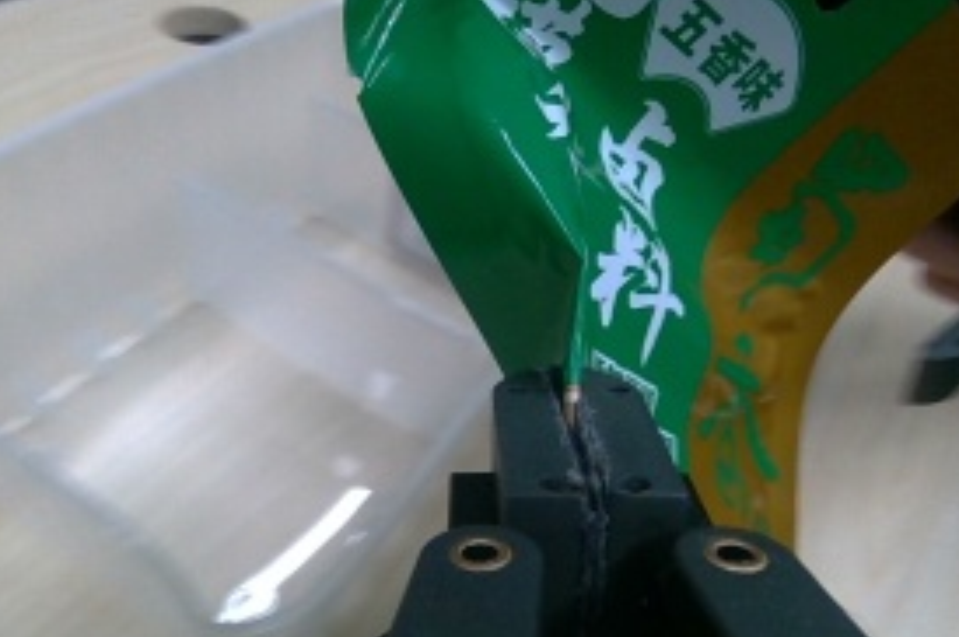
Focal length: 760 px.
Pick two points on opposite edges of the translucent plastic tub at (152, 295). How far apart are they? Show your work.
Actual size ≈ 16.6 cm
Opposite edges: (55, 124), (281, 621)
Apparent size = √((281 − 55)² + (621 − 124)²) = 546 px
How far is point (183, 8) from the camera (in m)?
0.47
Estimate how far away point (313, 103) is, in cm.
31.9
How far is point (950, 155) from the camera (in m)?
0.14
